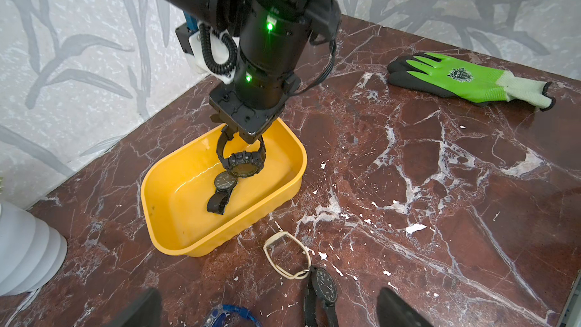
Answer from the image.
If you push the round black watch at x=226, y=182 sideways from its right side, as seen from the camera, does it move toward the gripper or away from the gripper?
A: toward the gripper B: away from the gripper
B
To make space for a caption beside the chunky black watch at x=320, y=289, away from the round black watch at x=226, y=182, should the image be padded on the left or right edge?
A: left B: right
B
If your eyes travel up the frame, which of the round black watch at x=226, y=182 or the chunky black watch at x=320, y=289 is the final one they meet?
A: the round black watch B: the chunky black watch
A
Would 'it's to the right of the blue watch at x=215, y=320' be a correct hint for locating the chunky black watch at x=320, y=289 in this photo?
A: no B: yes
B
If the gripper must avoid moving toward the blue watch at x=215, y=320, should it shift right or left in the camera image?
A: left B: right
B
